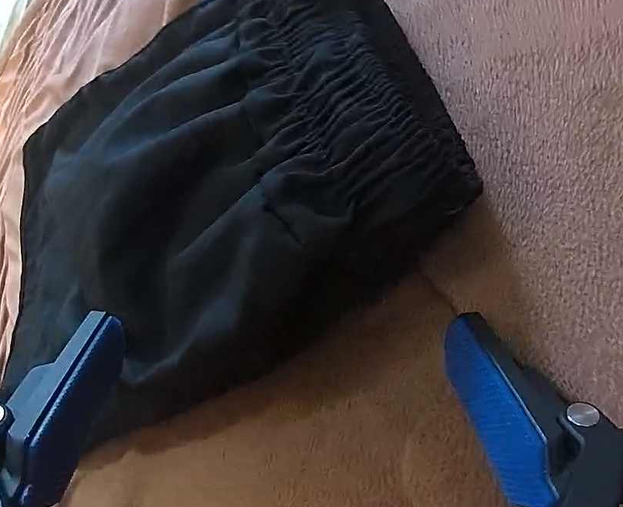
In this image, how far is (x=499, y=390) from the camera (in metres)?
0.085

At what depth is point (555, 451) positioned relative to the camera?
0.067 m

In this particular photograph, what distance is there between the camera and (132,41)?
283mm

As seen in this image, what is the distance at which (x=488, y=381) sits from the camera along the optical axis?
0.090 m

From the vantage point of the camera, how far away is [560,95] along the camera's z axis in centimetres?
10.6

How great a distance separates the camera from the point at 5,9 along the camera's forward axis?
699 millimetres

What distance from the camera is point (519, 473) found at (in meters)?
0.073

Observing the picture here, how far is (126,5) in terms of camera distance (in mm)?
308

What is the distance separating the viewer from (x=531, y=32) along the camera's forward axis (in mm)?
114
